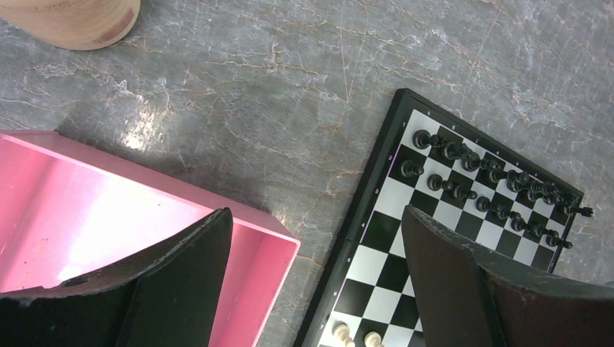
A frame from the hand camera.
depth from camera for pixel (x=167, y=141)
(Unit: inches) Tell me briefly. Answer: Somewhere near 9.9 inches.
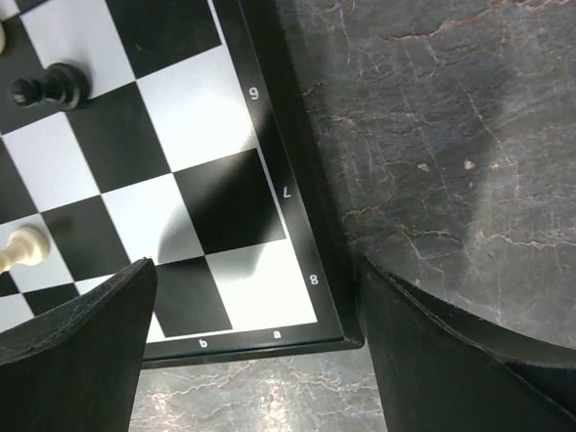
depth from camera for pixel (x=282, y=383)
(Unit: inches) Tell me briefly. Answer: Somewhere near 7.2 inches.
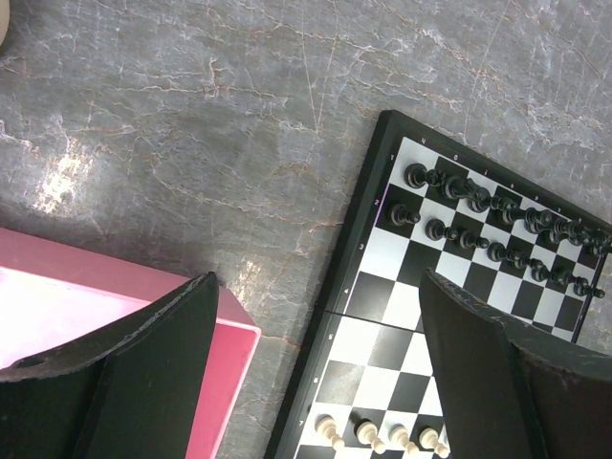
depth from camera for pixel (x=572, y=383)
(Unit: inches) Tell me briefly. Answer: Somewhere near 2.4 inches.
